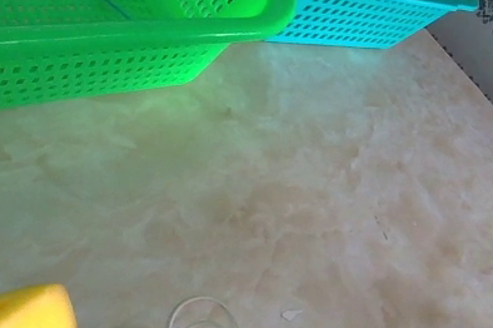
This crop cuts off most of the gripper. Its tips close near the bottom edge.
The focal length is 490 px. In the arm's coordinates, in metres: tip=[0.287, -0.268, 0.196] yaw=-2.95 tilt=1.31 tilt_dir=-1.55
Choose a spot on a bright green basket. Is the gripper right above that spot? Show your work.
Bright green basket: at (20, 29)
Where the gripper would land: below the picture
Offset right in the picture ≈ -0.094 m
Offset up in the picture ≈ 0.126 m
Picture right, in the arm's axes = (cos(yaw), sin(yaw)) = (cos(-2.95), sin(-2.95)) = (-0.982, -0.190)
Picture up, in the arm's axes = (-sin(yaw), cos(yaw)) = (0.190, -0.982)
Move = offset right × picture right + offset up × picture up = -0.094 × (-0.982, -0.190) + 0.126 × (0.190, -0.982) = (0.116, -0.106) m
New position = tip + move = (0.287, -0.268) + (0.116, -0.106) = (0.403, -0.374) m
Length of the move = √(0.116² + (-0.106)²) = 0.157 m
Lined up (within 0.02 m)? 0.157 ≥ 0.02, so no
